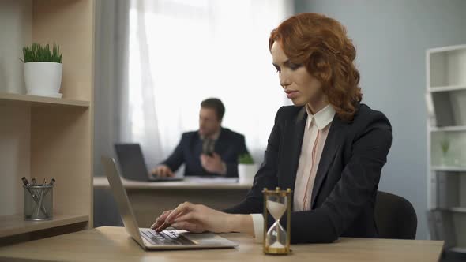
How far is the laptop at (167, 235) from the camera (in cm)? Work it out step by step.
Edges: (102, 156), (235, 247)
Physical span ≈ 40.9 cm
Span in pixels = √((235 − 102)² + (247 − 156)²) = 161 px
Focal length ≈ 610 px
Depth = focal length × physical span / span in pixels = 610 × 40.9 / 161 = 155.0 cm
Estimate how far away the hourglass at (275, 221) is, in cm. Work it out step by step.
Edges: (277, 186), (277, 254)
Physical span ≈ 15.4 cm
Span in pixels = 254 − 186 = 68 px
Depth = focal length × physical span / span in pixels = 610 × 15.4 / 68 = 138.1 cm
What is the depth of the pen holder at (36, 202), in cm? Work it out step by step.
Edges: (38, 185), (38, 220)
Physical span ≈ 10.5 cm
Span in pixels = 220 − 185 = 35 px
Depth = focal length × physical span / span in pixels = 610 × 10.5 / 35 = 183.0 cm
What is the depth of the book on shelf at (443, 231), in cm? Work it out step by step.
Edges: (439, 209), (445, 248)
Physical span ≈ 37.3 cm
Span in pixels = √((445 − 439)² + (248 − 209)²) = 39 px
Depth = focal length × physical span / span in pixels = 610 × 37.3 / 39 = 583.4 cm
